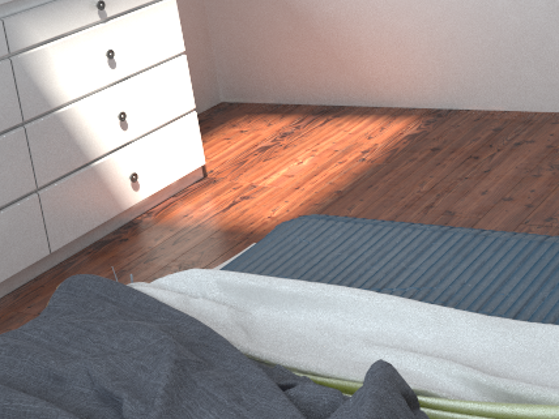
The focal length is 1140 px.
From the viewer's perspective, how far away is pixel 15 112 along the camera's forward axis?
11.4 feet

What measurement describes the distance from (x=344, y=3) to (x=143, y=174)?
1180 mm

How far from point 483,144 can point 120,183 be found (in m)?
1.26

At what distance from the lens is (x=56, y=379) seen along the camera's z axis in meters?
2.07

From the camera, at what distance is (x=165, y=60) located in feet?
13.1

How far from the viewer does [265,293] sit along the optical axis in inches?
90.8

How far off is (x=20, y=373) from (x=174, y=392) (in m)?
0.37

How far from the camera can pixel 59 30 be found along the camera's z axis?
11.7 feet

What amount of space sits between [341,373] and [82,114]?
1.89 m

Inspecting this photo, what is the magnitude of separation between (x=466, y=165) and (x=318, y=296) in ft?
5.74

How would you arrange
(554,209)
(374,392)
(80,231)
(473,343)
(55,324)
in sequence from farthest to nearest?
1. (80,231)
2. (554,209)
3. (55,324)
4. (473,343)
5. (374,392)

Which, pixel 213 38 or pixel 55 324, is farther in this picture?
pixel 213 38

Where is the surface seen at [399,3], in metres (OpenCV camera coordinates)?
(0.47, -0.80, 4.42)

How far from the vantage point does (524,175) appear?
369 cm

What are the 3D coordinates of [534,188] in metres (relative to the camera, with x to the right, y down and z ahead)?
(0.79, -0.06, 3.58)

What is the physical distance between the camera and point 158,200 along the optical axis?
13.3 feet

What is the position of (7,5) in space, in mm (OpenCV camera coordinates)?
(-812, -602, 3420)

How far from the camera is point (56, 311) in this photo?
93.1 inches

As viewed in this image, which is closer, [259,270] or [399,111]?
[259,270]

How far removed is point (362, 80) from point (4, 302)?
178cm

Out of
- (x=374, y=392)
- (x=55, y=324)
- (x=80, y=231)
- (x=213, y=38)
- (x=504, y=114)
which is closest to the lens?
(x=374, y=392)

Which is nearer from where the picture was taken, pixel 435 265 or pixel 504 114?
pixel 435 265

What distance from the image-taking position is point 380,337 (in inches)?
85.0
